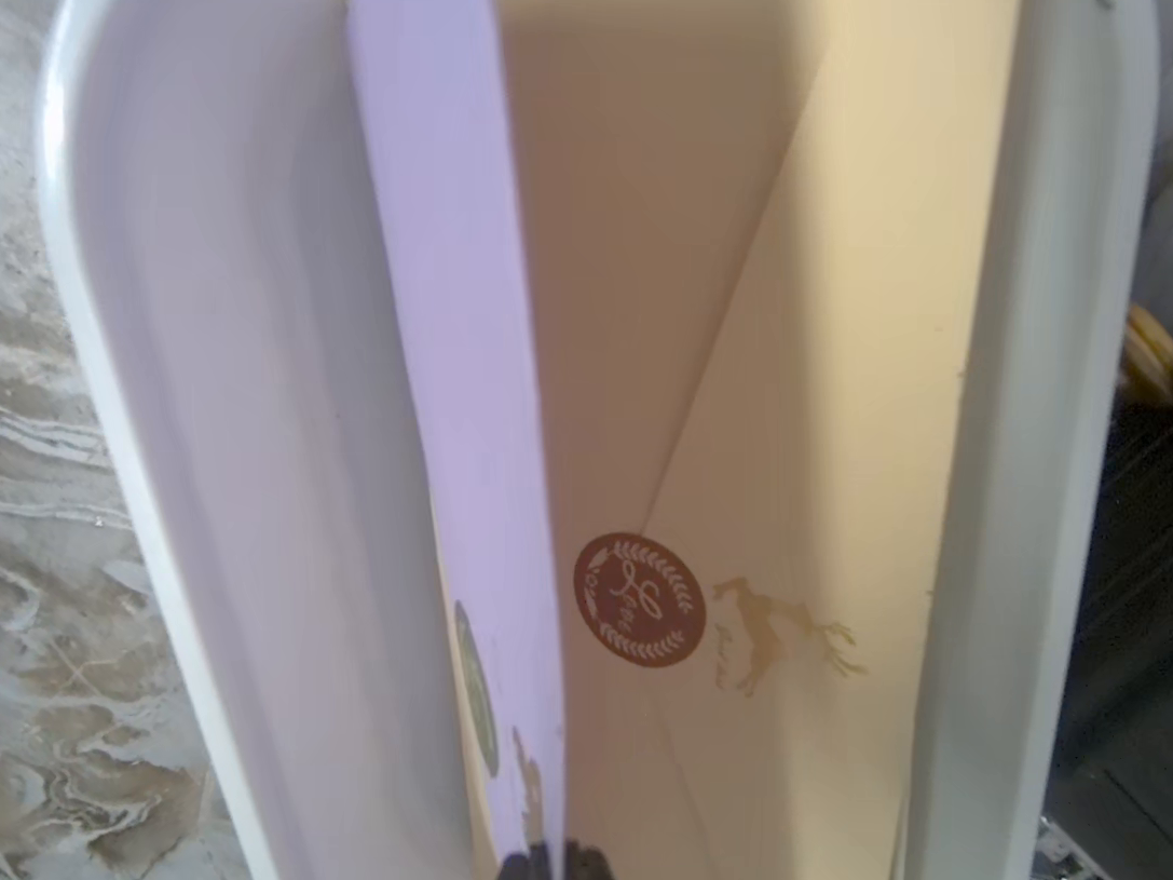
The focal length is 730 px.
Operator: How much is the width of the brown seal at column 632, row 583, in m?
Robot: The real width of the brown seal at column 632, row 583 is roughly 0.028 m.
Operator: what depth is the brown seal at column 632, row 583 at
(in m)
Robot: Measured from the camera, the brown seal at column 632, row 583 is 0.142 m away.
